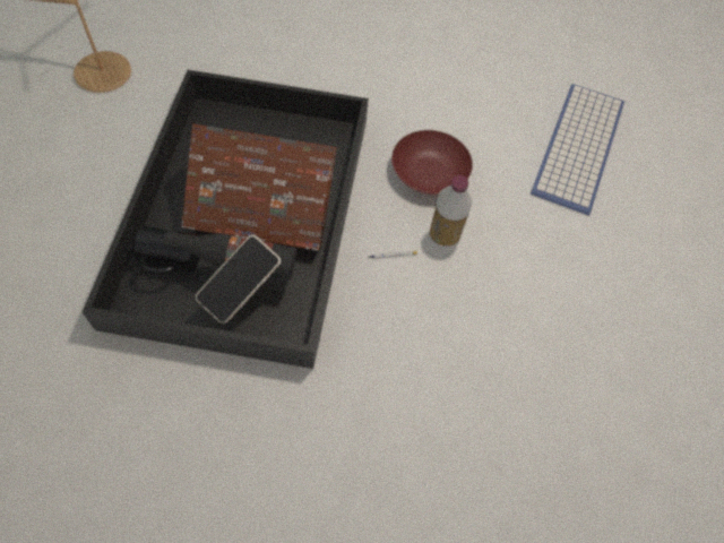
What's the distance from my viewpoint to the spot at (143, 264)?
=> 115 centimeters.
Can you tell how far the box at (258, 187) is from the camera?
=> 120 centimeters.
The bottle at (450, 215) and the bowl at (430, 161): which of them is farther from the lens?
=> The bowl.
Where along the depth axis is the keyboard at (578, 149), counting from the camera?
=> 141 centimeters.
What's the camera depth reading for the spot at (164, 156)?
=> 131 centimeters.
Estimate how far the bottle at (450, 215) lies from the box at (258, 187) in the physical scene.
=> 36 centimeters.
